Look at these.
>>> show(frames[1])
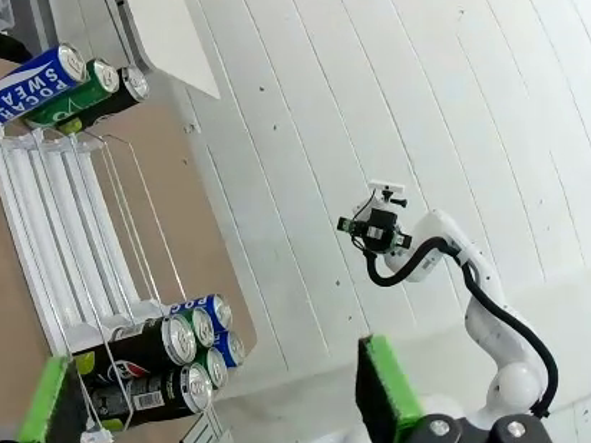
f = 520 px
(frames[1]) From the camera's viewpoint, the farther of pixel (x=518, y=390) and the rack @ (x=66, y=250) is pixel (x=518, y=390).
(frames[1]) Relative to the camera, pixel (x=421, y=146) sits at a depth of 2.0 m.
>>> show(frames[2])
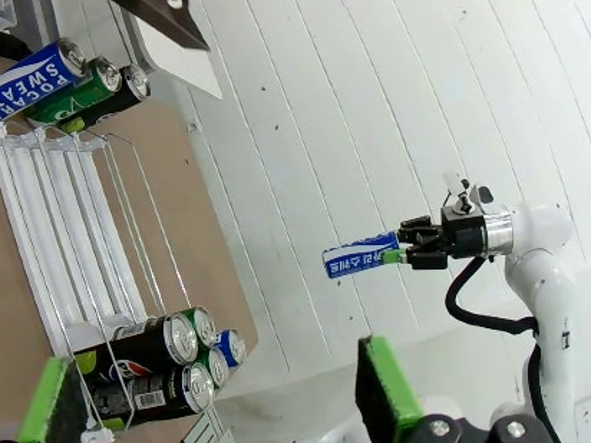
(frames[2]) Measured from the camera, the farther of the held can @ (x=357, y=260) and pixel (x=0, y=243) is the held can @ (x=357, y=260).
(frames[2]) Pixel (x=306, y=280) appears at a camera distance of 2.2 m.
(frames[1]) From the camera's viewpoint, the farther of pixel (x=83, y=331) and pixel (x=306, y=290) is pixel (x=306, y=290).
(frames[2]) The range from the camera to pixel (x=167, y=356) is 0.5 m.
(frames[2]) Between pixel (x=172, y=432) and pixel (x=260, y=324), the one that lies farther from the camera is pixel (x=260, y=324).
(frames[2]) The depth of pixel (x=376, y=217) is 2.1 m.
